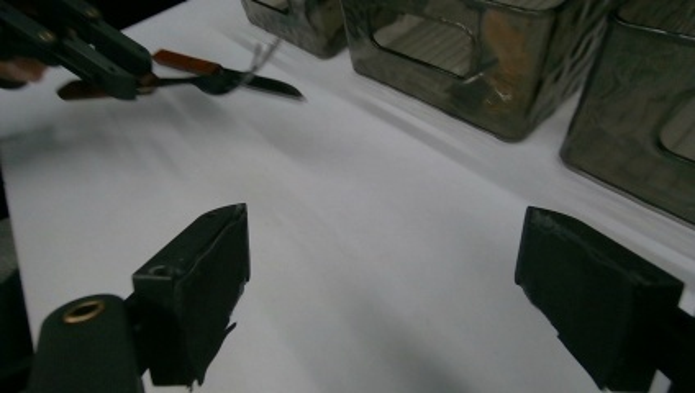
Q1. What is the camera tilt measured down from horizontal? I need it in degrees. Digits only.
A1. 49

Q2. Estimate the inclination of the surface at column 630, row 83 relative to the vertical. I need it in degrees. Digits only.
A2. 1

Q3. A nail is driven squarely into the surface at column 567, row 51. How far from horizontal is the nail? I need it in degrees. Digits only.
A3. 3

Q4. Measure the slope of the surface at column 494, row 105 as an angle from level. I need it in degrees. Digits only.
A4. 88

